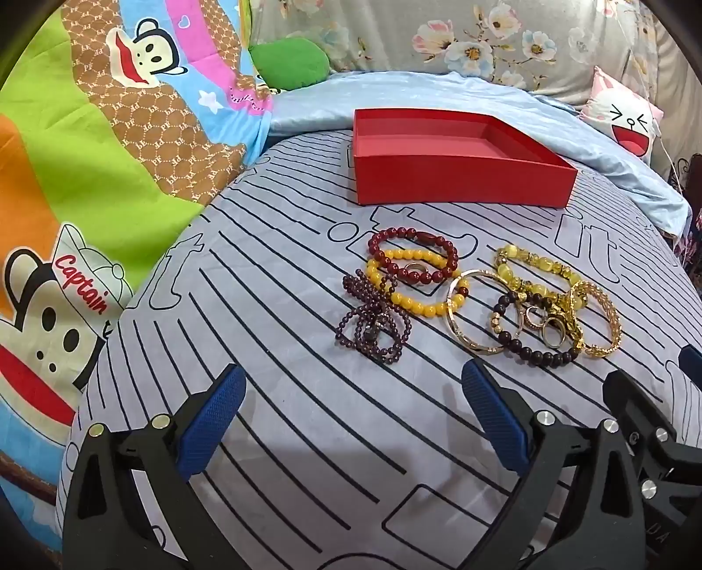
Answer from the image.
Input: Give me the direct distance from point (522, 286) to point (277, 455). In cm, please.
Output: Straight-line distance, point (522, 286) to point (277, 455): 18.1 centimeters.
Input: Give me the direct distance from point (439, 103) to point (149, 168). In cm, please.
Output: Straight-line distance, point (439, 103) to point (149, 168): 55.3 centimeters.
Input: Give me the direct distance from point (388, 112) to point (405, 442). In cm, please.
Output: Straight-line distance, point (388, 112) to point (405, 442): 43.8 centimeters.
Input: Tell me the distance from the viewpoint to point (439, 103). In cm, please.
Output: From the viewpoint of this photo, point (439, 103) is 46.0 centimeters away.
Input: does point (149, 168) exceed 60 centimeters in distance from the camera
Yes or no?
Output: No.
